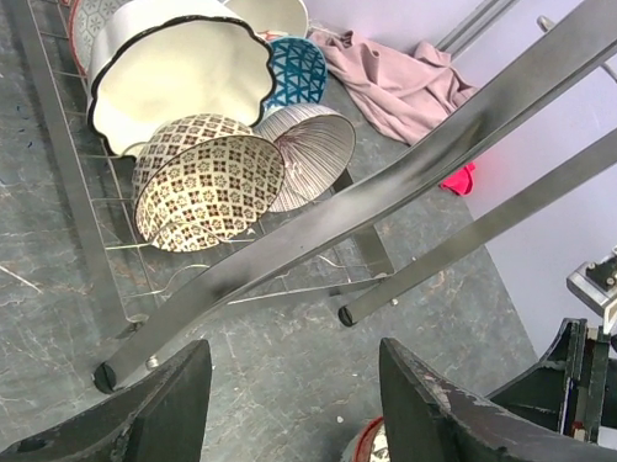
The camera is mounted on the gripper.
The left/right gap between the gripper fingers and the patterned bowl at (x=313, y=137) measures 0.017 metres to the right.
To reach the white bowl at (x=174, y=54), the hand has to go left.
From the fingertips, the distance to the blue bowl at (x=297, y=60) comes to 0.372 metres.
The depth of the white bowl at (x=174, y=54) is 0.339 metres.
The camera sees the patterned bowl at (x=313, y=137) at a depth of 0.459 metres.
